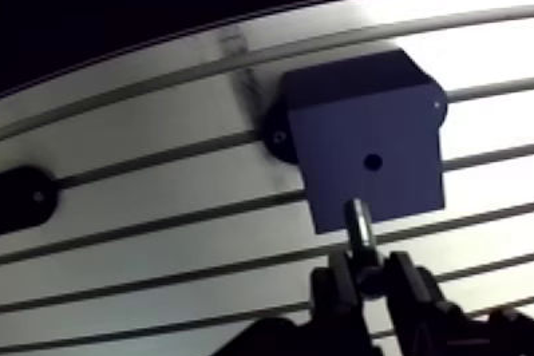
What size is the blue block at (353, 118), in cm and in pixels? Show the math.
True size ≈ 9.4 cm
Endpoints: (342, 61), (374, 221)
Apparent size = √((374 - 342)² + (221 - 61)²) = 163 px
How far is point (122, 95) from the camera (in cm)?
31.6
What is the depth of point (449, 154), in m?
0.335
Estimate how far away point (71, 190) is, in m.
0.348
